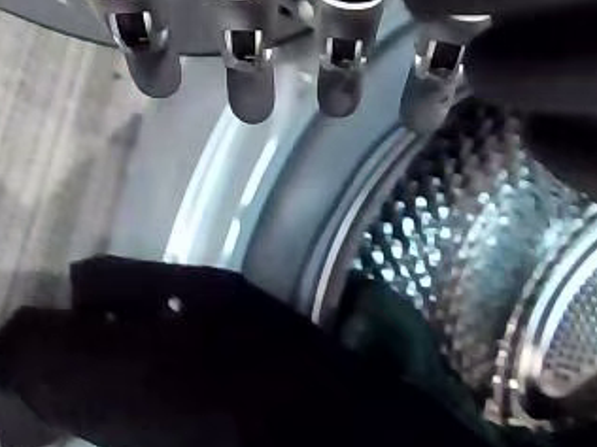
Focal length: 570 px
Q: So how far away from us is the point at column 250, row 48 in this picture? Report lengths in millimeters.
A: That's 163mm.
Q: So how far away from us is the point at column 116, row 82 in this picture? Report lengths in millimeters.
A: That's 651mm.
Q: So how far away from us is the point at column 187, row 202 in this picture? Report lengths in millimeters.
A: That's 353mm.
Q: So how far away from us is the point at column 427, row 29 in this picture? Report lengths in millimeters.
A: That's 146mm.
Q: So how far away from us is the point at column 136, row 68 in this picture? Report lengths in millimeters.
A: That's 177mm.
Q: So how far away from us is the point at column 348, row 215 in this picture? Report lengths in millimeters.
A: That's 405mm.
